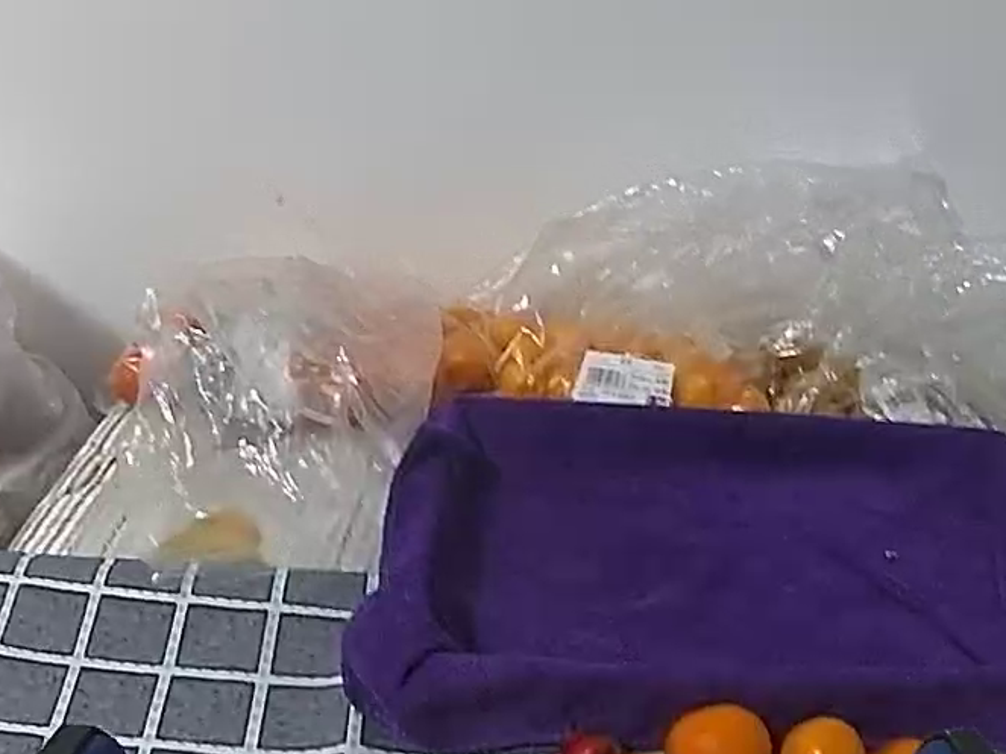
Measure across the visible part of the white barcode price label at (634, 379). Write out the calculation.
Actual span ≈ 5.7 cm
Edges: (577, 375), (672, 383)
Span in the image = sqrt((672 - 577)^2 + (383 - 375)^2) = 95 px
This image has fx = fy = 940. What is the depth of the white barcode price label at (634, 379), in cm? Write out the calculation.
Depth = focal length * actual span / span in the image = 940 * 5.7 / 95 = 56.4 cm
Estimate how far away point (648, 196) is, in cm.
55.0
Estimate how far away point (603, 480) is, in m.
0.499
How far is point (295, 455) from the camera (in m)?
0.480
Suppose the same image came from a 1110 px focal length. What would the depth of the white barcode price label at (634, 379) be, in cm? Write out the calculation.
Depth = focal length * actual span / span in the image = 1110 * 5.7 / 95 = 66.6 cm
